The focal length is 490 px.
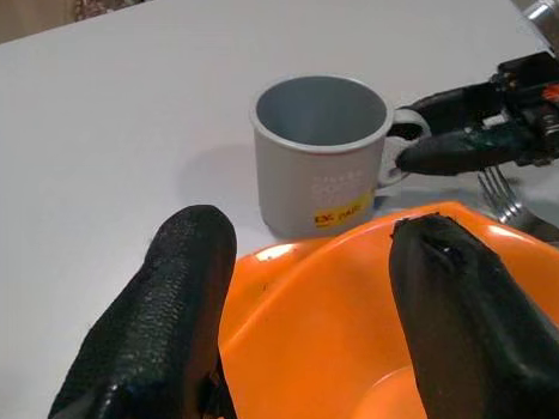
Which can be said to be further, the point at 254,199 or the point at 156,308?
the point at 254,199

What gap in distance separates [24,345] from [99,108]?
9.41 inches

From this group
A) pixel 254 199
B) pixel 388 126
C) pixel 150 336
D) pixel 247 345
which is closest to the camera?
pixel 150 336

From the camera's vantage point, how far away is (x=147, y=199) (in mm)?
360

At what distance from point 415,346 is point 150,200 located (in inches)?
11.68

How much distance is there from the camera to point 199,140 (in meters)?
0.407

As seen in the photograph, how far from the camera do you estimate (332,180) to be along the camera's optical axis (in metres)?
0.281

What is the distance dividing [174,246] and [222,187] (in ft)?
0.950

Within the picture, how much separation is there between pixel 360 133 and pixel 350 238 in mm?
104

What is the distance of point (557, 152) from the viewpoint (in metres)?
0.285

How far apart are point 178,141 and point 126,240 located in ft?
0.355

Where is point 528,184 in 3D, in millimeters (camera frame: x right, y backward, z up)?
(181, -358, 18)

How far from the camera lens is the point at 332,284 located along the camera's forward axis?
23.5 centimetres

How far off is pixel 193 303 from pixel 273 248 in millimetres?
249

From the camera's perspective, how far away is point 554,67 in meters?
0.291

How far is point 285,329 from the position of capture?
225mm

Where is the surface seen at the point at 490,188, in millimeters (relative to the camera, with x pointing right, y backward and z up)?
(152, -356, 15)

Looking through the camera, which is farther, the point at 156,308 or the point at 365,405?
the point at 365,405

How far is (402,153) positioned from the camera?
1.028 ft

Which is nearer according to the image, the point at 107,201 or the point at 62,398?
the point at 62,398

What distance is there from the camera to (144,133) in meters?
0.416

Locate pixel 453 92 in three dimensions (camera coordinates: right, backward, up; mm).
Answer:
(117, -329, 79)

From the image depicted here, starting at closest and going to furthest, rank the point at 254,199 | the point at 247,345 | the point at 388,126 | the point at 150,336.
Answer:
1. the point at 150,336
2. the point at 247,345
3. the point at 388,126
4. the point at 254,199
